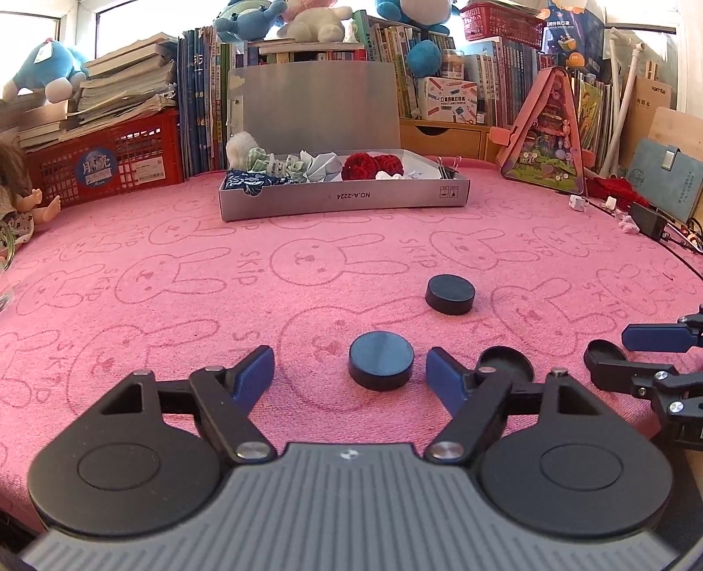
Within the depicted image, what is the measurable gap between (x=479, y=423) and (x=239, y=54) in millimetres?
656

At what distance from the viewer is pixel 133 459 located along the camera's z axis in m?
0.05

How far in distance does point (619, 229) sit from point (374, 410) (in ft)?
1.56

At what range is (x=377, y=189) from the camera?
359 mm

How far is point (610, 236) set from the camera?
0.34 m

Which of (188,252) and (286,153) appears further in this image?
(286,153)

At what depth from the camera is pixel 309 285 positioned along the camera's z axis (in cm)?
23.2

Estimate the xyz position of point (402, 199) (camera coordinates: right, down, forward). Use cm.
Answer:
(5.9, -8.9, 37.1)

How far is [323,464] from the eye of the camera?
53 mm

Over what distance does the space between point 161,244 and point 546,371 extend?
1.125 ft

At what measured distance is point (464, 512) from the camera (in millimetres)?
41

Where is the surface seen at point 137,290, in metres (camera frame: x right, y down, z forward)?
(-0.170, 0.011, 0.221)

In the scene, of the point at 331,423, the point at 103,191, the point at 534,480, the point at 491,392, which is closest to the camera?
the point at 534,480

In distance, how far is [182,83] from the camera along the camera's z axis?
0.46 meters

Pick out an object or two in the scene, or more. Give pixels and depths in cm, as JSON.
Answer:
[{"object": "closed puck", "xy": [381, 360], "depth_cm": 15.6}]

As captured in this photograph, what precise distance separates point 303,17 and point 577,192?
66.3cm

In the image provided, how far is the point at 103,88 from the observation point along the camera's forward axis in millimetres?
402

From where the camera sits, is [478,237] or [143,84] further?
[143,84]
